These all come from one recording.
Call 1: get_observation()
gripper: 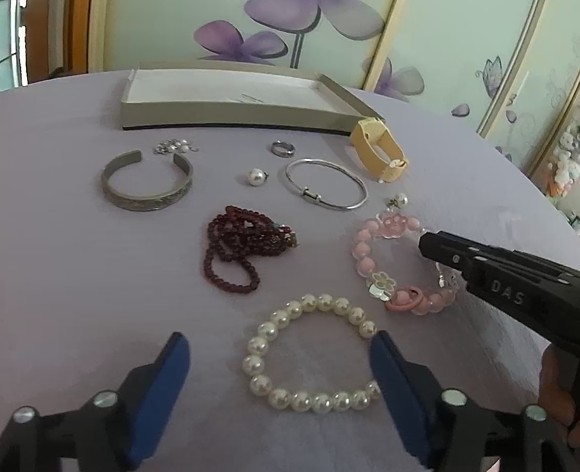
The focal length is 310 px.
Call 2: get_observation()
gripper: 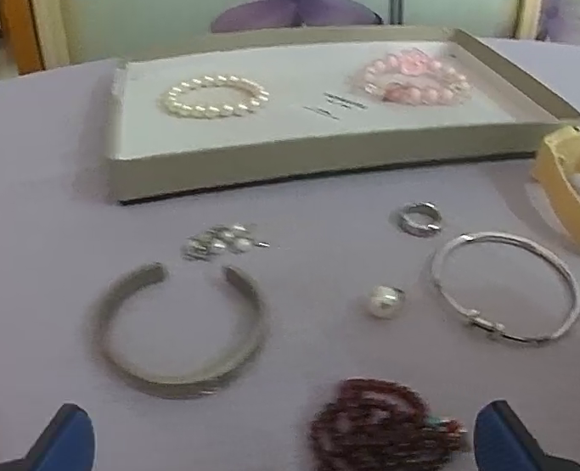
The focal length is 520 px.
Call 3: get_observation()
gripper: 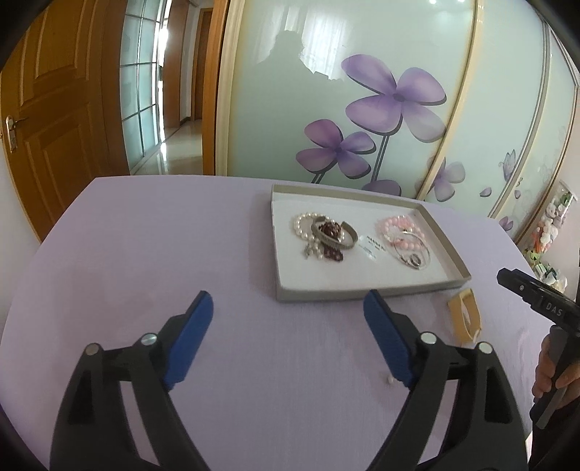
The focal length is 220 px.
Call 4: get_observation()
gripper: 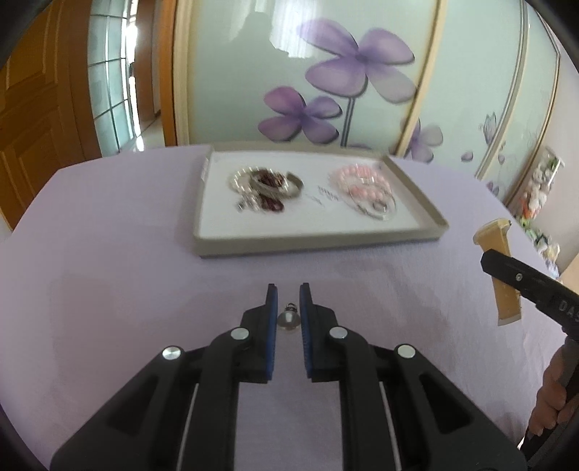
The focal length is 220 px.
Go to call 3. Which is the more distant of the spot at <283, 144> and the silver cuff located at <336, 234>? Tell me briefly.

Looks like the spot at <283, 144>.

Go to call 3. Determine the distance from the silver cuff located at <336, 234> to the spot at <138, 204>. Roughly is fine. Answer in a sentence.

I'd say 31 centimetres.

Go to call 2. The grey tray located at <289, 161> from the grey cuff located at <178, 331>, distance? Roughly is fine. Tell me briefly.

Looks like 11 centimetres.

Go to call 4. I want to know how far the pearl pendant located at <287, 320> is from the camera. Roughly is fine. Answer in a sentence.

Its depth is about 11 centimetres.

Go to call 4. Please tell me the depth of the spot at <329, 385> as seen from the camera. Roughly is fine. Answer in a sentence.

The depth is 13 centimetres.

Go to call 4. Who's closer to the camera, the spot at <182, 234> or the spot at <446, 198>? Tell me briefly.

Should be the spot at <182, 234>.

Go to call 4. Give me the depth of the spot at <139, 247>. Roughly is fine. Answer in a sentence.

The spot at <139, 247> sits about 18 centimetres away.

